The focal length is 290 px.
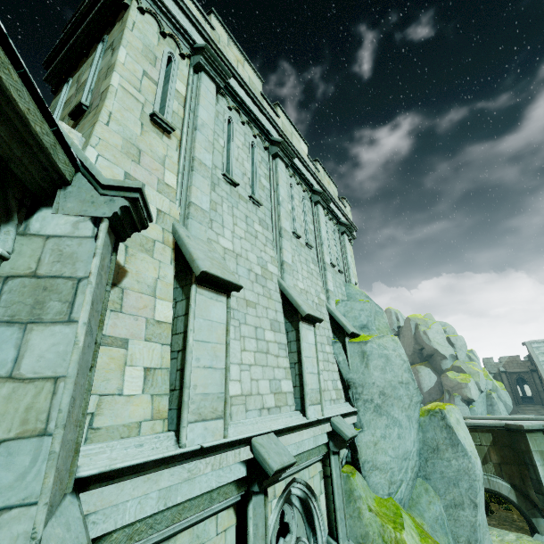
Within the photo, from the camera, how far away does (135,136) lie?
4.91 metres

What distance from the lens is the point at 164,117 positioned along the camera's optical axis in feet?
18.8

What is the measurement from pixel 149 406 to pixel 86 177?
280cm

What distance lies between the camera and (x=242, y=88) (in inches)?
333

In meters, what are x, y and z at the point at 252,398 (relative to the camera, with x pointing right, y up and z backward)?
(-0.35, -2.34, -5.30)

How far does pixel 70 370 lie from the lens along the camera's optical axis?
93.7 inches

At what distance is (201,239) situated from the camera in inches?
211

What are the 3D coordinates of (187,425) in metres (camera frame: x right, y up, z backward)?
(-1.07, -1.95, -3.63)

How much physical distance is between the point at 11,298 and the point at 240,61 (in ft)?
31.2

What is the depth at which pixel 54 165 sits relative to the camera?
8.85 feet

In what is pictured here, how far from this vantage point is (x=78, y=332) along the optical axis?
2503 mm

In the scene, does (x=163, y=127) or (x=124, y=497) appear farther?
(x=163, y=127)

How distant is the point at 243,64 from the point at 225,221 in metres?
6.06

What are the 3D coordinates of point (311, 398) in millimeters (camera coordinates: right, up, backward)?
(906, -2879, -6540)

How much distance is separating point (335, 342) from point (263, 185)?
553cm

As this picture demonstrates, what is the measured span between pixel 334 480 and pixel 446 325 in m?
52.3

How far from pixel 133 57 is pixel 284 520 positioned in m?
9.52

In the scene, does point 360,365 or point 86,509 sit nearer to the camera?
point 86,509

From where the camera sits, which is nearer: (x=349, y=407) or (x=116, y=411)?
(x=116, y=411)

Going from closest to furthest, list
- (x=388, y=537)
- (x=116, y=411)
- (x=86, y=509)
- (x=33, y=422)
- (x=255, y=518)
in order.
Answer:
(x=33, y=422) < (x=86, y=509) < (x=116, y=411) < (x=255, y=518) < (x=388, y=537)

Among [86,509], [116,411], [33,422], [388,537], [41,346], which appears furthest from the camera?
[388,537]

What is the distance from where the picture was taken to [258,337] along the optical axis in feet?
19.8

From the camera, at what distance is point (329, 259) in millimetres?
11408
